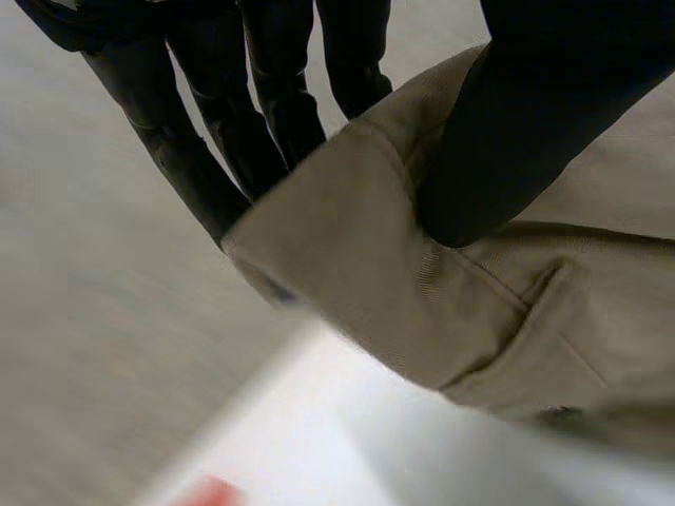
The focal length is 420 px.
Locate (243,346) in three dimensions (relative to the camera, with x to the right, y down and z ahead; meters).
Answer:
(-0.135, 0.127, 0.584)

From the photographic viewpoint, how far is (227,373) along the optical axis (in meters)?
0.580

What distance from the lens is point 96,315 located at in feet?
1.712

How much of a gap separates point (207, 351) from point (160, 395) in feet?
0.274

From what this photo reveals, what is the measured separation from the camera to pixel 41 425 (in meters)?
0.518

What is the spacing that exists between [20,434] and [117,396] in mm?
117

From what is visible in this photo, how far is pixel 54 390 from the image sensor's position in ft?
1.702

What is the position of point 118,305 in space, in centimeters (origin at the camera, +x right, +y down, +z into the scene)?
(-28.2, 6.3, 52.9)

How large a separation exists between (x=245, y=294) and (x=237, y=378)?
12.1cm

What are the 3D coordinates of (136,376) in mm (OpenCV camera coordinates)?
(-267, 159, 544)

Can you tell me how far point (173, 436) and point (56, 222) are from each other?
0.320 metres

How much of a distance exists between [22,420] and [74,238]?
0.237 m

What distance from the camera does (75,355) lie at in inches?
20.48

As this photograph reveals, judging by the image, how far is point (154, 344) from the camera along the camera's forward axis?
0.546m

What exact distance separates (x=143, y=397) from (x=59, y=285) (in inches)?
7.12

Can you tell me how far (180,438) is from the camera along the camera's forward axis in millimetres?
566

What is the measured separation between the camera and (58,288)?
0.508m

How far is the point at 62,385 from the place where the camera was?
0.519 meters
